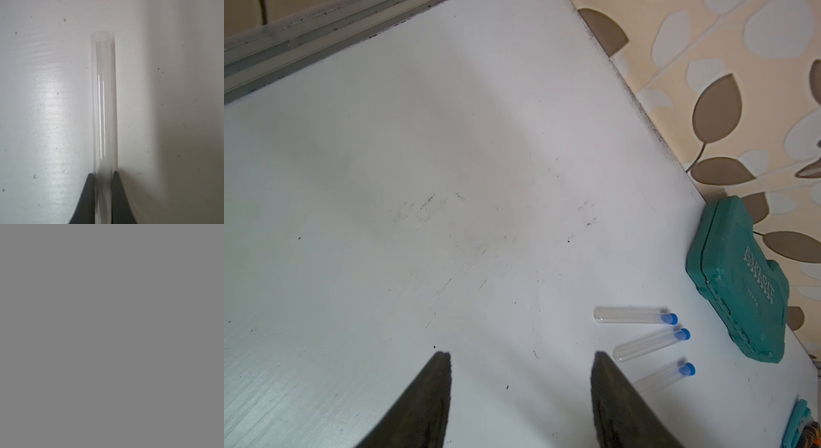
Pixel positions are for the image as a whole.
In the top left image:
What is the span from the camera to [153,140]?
0.10m

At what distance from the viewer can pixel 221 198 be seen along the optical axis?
105 mm

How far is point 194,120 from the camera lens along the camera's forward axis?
105 mm

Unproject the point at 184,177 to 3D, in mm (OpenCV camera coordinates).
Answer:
(54, 47, 103)

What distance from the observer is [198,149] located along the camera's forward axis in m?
0.10

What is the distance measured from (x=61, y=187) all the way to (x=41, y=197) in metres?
0.02

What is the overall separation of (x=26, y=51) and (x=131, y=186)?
0.13 meters

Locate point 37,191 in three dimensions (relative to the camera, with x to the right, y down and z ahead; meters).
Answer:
(-0.059, 0.058, 0.094)

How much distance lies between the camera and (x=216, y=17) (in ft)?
0.36

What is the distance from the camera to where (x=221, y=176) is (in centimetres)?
10.6

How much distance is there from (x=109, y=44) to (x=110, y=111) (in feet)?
0.17

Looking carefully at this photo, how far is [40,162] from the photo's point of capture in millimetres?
94

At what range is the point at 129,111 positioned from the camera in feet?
0.33

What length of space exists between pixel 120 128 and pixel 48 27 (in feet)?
0.32
